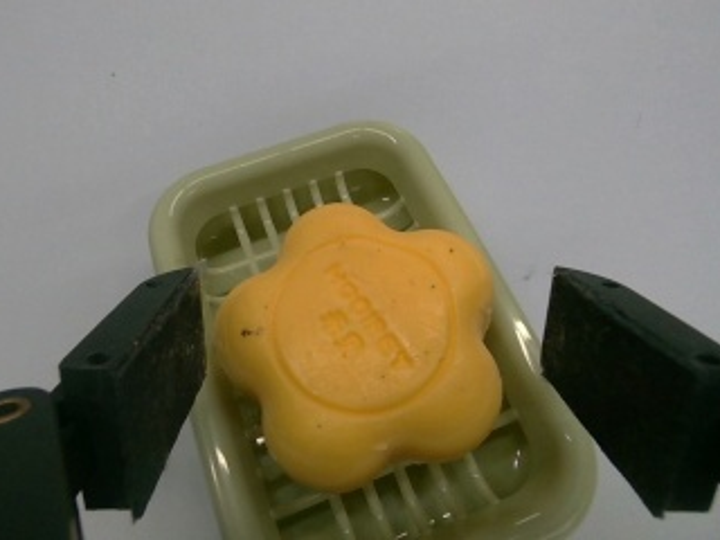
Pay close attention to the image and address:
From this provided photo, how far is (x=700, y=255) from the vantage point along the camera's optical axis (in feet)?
0.553

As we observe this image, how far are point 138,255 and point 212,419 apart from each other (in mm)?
77

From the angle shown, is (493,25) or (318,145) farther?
(493,25)

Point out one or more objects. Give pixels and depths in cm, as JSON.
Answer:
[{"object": "orange flower-shaped soap", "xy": [363, 343], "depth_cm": 9.2}, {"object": "pale green soap dish", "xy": [408, 158], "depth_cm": 14.7}]

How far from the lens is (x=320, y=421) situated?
8.7 cm

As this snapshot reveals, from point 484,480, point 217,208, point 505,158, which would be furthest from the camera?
point 505,158

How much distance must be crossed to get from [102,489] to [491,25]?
0.712 ft

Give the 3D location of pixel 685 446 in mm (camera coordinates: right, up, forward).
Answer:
(43, -24, 68)

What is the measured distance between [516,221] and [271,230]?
0.083 metres

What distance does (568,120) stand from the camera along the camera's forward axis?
0.623 ft

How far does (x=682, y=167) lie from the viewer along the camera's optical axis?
183mm

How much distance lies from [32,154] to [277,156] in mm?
109

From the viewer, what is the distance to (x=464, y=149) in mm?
183

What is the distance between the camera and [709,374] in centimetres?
6.6

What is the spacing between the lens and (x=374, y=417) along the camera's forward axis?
8.8cm

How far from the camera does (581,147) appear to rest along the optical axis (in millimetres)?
185

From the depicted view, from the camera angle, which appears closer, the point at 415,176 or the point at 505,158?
the point at 415,176

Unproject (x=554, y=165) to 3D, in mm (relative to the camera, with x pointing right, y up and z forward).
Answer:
(69, 38, 181)
